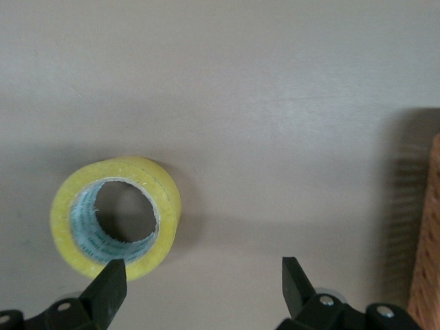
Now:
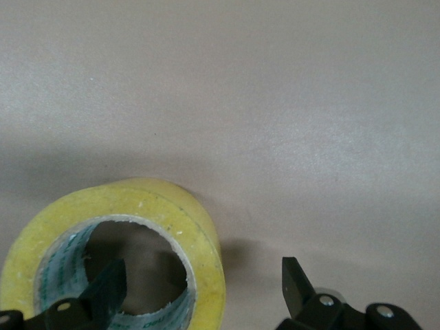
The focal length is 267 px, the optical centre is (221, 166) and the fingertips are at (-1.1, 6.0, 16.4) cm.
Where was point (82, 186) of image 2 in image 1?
[85, 164]
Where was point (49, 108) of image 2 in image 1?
[55, 119]
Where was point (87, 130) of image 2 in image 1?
[83, 129]
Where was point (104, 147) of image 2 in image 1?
[95, 139]
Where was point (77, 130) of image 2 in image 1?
[76, 130]
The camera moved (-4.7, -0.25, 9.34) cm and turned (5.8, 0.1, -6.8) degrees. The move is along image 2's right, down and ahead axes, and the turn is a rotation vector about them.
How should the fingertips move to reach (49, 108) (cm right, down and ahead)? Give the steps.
Same point in image 1: (55, 119)
Lens distortion: small, but the point shifts too little to triangulate reliably
Estimated depth ≈ 16.6 cm
Right of the camera ≈ -10.9 cm
Down from the camera ≈ -3.6 cm
Offset = (right, down, depth) − fingertips = (-10.9, -3.6, 16.6) − (-1.1, 6.0, 16.4) = (-9.8, -9.6, 0.2) cm
Would the fingertips close on that exact spot? no
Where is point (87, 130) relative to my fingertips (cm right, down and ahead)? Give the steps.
Same point in image 1: (83, 129)
Lens distortion: small
With the camera's turn undone = (83, 129) rotated by (-5.8, -0.1, 6.8) degrees = (88, 140)
Parallax in y = 140 − 130 = 10 px
Pixels from centre = 140 − 166 = -26 px
Depth = (focal length × move down − pixels from centre × move ahead) ÷ parallax = (267 × (-0.25) − (-26) × 9.34) ÷ 10 = (-66.75 − (-242.84)) ÷ 10 = 176.09 ÷ 10 = 17.6 cm
Right of the camera = (x − centre x) × depth ÷ focal length = (87 − 221) × 17.6 ÷ 267 = -8.8 cm
Down from the camera = (y − centre y) × depth ÷ focal length = (130 − 166) × 17.6 ÷ 267 = -2.4 cm
Offset = (right, down, depth) − fingertips = (-8.8, -2.4, 17.6) − (-1.1, 6.0, 16.4) = (-7.7, -8.4, 1.2) cm
Would the fingertips close on that exact spot? no
